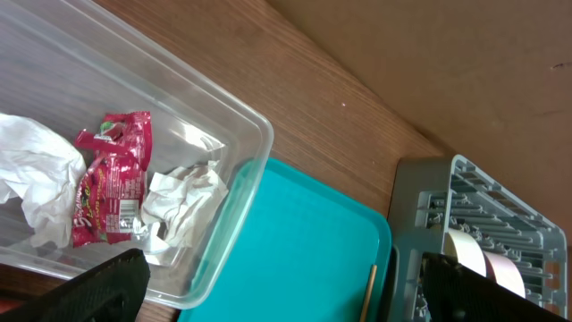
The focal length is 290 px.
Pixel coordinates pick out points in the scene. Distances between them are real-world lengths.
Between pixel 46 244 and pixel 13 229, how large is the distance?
47 mm

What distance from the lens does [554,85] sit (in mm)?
388

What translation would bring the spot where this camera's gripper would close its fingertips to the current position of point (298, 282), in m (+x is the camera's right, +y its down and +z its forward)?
(0.018, 0.135, 0.311)

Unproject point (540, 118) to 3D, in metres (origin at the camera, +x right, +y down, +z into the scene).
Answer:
(0.395, -0.068, 0.448)

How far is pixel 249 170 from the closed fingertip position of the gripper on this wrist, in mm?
199

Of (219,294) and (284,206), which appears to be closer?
(219,294)

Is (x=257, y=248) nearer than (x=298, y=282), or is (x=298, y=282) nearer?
(x=257, y=248)

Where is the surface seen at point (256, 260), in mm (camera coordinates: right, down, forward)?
(-40, 129, 378)

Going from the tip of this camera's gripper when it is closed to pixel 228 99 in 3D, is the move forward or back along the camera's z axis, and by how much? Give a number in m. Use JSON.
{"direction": "forward", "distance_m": 0.182}

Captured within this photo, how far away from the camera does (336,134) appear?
47.7 centimetres

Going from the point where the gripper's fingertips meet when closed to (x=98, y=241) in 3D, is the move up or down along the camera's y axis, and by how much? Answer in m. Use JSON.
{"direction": "down", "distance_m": 0.036}

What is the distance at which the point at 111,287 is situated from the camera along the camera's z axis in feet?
0.25

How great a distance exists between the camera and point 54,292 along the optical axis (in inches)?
2.51

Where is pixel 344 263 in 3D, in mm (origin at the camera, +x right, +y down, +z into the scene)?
(90, 158, 452)

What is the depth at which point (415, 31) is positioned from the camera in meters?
0.39

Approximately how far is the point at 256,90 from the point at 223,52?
66 mm

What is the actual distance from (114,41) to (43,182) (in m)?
0.14

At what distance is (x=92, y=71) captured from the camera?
304 mm

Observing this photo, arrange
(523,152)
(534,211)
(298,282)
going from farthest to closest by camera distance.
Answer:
(534,211)
(523,152)
(298,282)

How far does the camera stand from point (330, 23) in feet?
1.43

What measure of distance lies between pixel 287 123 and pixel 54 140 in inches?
10.77

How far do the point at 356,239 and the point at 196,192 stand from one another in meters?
0.28

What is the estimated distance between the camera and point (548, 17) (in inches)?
12.43

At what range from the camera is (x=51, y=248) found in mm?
245

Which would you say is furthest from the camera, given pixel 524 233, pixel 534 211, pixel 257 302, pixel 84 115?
pixel 524 233

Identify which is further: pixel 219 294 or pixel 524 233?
pixel 524 233

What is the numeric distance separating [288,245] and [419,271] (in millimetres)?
211
